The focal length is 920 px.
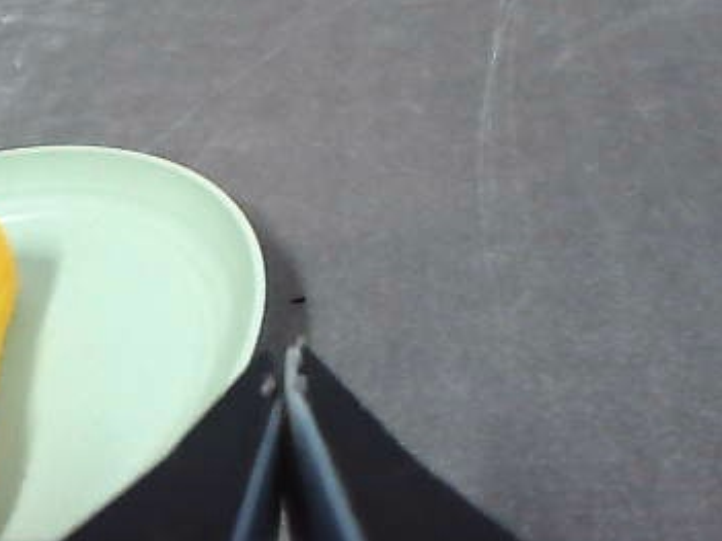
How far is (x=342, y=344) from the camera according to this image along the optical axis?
29.8cm

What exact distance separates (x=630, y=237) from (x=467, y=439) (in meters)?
0.102

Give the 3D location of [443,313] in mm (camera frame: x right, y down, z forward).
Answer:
(26, 14, 304)

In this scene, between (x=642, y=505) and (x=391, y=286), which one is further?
(x=391, y=286)

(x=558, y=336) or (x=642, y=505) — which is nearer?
(x=642, y=505)

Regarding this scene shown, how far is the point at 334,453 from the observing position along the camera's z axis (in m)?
0.099

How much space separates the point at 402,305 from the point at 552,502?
0.083m

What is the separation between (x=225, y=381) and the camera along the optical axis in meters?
0.268

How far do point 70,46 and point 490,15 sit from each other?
22.2 centimetres

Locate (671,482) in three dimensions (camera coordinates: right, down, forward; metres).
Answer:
(0.079, 0.054, 0.251)

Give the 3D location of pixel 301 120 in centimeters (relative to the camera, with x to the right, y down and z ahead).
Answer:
(-2.6, -6.6, 40.2)

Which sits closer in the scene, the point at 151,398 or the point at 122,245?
the point at 151,398

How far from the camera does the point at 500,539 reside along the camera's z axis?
85mm

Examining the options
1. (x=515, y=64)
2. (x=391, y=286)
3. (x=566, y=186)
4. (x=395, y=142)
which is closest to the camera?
(x=391, y=286)

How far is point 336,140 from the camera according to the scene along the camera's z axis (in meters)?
0.386

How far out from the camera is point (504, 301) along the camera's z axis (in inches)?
12.02

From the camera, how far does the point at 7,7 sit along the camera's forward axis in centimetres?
53.2

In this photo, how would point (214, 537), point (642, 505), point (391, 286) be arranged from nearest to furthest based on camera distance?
point (214, 537)
point (642, 505)
point (391, 286)

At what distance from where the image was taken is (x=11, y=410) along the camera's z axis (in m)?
0.282

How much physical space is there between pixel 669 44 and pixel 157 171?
0.772ft

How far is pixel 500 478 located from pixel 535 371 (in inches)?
1.55

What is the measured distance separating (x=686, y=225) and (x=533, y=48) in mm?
138

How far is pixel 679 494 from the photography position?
24.8cm
